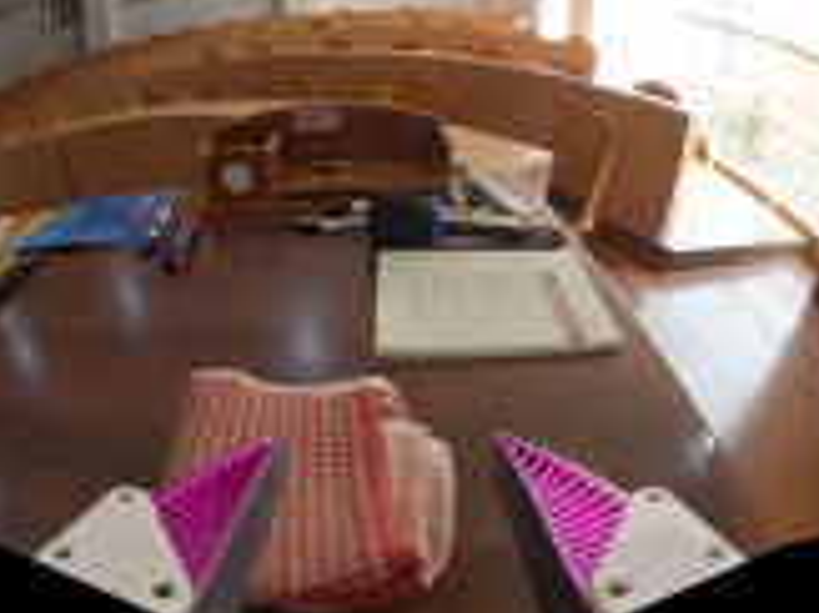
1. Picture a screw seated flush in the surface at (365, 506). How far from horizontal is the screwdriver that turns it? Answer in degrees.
49
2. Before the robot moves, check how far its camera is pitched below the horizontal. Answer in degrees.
39
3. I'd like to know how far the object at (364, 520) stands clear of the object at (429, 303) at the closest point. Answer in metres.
0.061
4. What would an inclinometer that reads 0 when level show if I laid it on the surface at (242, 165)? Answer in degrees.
78
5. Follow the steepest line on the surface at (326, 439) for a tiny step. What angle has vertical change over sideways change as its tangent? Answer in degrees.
3
